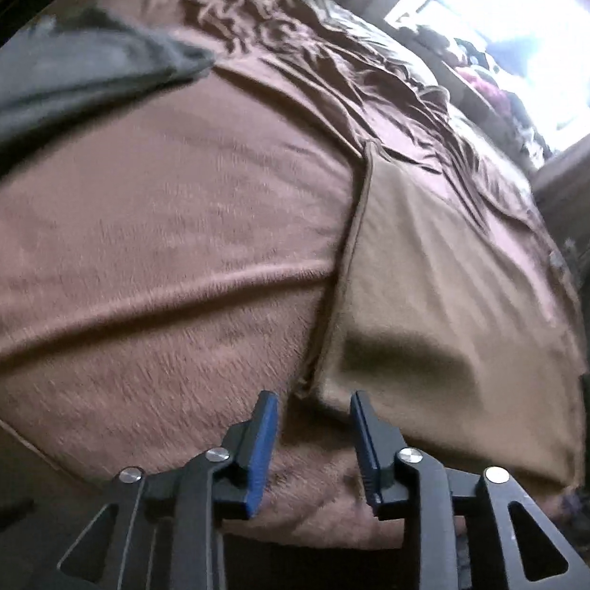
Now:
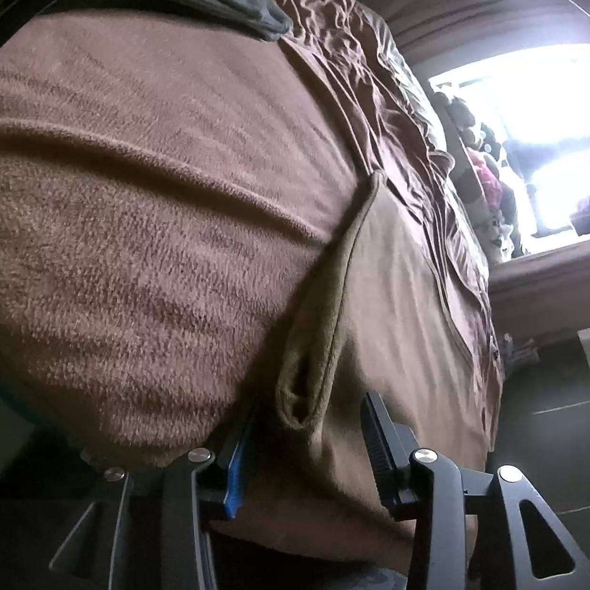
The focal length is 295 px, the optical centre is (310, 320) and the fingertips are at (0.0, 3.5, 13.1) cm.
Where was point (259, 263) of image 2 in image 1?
[279, 332]
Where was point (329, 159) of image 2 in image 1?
[316, 171]
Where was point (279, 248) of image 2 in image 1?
[293, 306]
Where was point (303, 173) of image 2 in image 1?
[294, 207]
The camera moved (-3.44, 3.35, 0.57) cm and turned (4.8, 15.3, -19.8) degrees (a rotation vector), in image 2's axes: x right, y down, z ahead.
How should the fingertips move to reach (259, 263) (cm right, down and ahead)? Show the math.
Same point in image 1: (279, 332)
Lens distortion: small
Corrected for the turn = (279, 332) rotated by (-4.8, -15.3, 19.8) degrees = (189, 332)
Shift in x = 189 - 259 = -70 px
Pixels from centre = 189 - 310 = -121 px
Depth = (focal length * move right - pixels from centre * move ahead) / shift = (295 * (-3.44) - (-121) * 0.57) / (-70) = (-1014.8 - (-68.97)) / (-70) = -945.83 / (-70) = 13.5 cm
Right of the camera = (x - centre x) * depth / focal length = (259 - 310) * 13.5 / 295 = -2.3 cm
Down from the camera = (y - centre y) * depth / focal length = (263 - 320) * 13.5 / 295 = -2.6 cm
From the fingertips = (right, down, depth) - fingertips = (-2.3, -2.6, 13.5) - (0.0, 3.5, 13.1) = (-2.3, -6.1, 0.4) cm
Would closing now pinch that exact spot? no
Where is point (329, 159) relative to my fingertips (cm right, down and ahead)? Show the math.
Same point in image 1: (316, 171)
Lens distortion: too large to triangulate
Depth by eye ≈ 23.5 cm
Right of the camera ≈ 1.7 cm
Down from the camera ≈ -14.4 cm
From the fingertips = (right, down, depth) - fingertips = (1.7, -14.4, 23.5) - (0.0, 3.5, 13.1) = (1.7, -17.9, 10.4) cm
Would closing now pinch that exact spot? no
